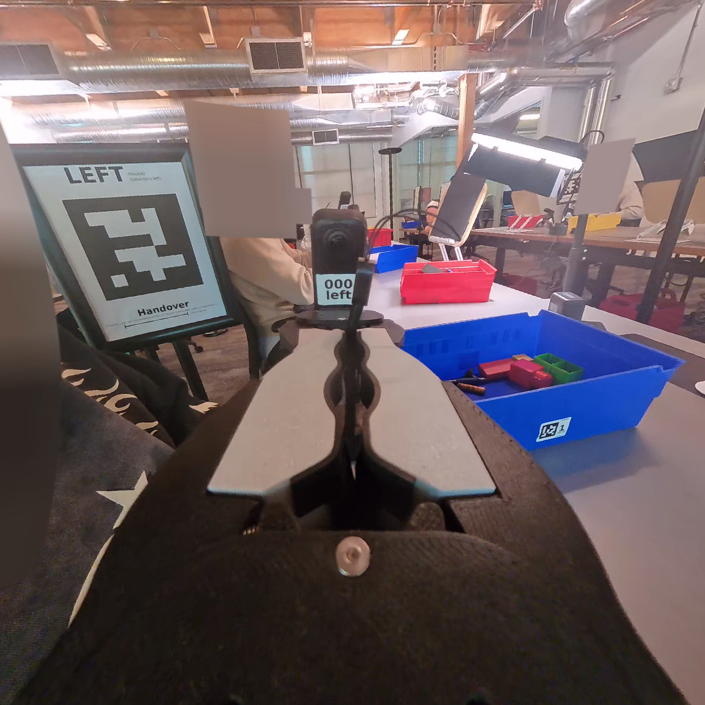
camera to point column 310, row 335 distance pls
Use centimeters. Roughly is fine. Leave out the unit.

20

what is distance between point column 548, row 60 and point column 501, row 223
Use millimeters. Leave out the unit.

2079

